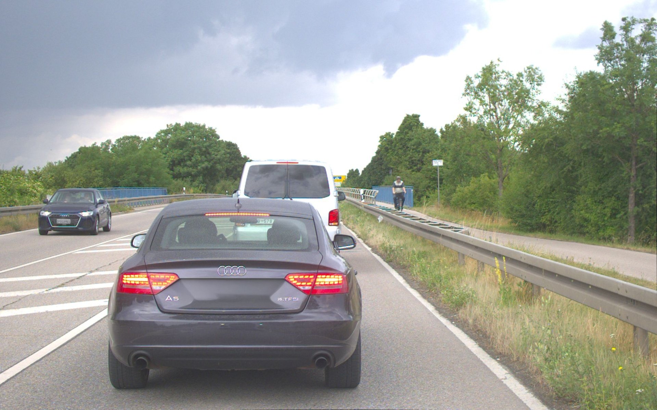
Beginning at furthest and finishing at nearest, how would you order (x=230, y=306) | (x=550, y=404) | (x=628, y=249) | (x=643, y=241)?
(x=643, y=241) → (x=628, y=249) → (x=550, y=404) → (x=230, y=306)

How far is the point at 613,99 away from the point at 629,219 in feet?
14.9

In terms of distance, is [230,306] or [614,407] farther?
[230,306]

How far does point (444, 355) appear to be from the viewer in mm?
10472

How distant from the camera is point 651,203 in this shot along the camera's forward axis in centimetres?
3193

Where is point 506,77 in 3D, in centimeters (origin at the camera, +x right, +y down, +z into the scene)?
(690, -469, 4485)

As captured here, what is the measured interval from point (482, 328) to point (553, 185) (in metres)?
23.8

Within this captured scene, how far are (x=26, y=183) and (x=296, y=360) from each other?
148 ft

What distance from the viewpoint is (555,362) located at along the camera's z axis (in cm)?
914

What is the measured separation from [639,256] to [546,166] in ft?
38.3

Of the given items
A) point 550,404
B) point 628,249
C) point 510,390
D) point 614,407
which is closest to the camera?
point 614,407

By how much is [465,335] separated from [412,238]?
16.0m

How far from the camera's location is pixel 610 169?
33.4m

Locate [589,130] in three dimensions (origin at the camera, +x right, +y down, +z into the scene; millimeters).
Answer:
(6816, -1806, 30355)

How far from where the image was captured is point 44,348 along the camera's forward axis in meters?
10.8

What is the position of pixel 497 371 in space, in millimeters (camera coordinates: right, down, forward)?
(1401, 1386, 9580)

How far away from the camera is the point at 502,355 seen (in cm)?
1033

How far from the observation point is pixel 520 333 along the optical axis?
1081 cm

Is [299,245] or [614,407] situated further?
[299,245]

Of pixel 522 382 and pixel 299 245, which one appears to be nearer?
pixel 299 245

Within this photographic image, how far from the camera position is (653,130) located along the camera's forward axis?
2965cm

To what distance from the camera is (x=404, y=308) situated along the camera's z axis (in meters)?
14.5

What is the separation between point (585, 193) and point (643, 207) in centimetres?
674
